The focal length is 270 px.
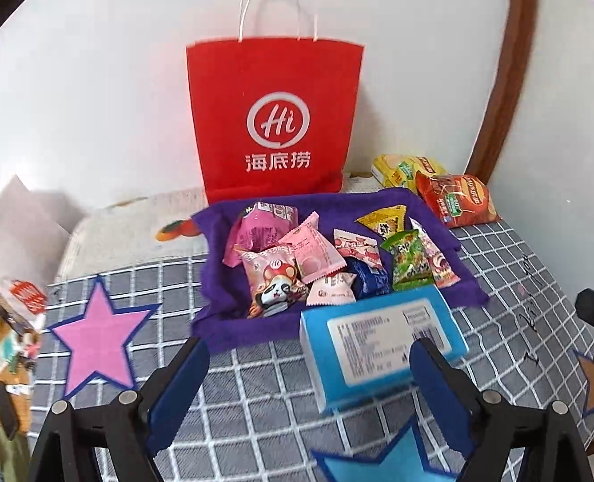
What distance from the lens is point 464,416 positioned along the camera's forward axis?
0.06 metres

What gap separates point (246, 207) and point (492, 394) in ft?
1.25

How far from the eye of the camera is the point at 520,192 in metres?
0.53

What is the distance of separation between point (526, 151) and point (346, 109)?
52.5 centimetres

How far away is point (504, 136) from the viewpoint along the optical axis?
53.5 centimetres

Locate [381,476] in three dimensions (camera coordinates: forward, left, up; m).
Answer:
(0.172, -0.076, -0.215)

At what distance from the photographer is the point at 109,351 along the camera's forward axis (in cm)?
25.0

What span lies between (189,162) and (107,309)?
29.3cm

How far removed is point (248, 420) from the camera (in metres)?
0.21

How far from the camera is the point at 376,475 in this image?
0.17 metres

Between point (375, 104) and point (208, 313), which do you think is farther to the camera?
point (375, 104)

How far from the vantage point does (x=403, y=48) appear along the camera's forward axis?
404 mm

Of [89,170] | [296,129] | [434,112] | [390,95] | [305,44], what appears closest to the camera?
[305,44]

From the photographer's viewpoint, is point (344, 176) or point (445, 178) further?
point (344, 176)

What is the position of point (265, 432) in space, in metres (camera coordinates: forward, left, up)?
(0.208, 0.032, -0.176)

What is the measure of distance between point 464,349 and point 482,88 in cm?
64.2

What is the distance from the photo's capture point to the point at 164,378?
76 mm
